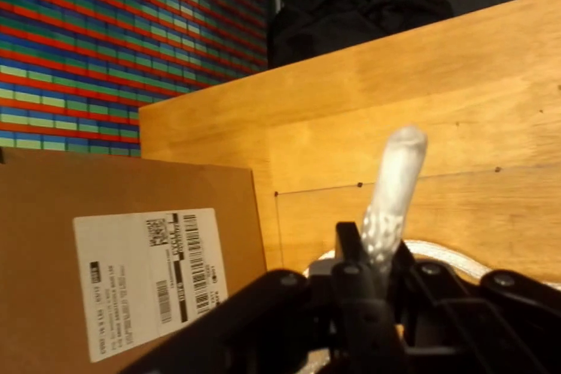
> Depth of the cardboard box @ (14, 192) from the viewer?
28.0 centimetres
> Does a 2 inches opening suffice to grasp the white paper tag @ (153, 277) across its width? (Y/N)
N
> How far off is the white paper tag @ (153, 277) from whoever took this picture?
35.6 centimetres
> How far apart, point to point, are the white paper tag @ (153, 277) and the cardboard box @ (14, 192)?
12.2 centimetres
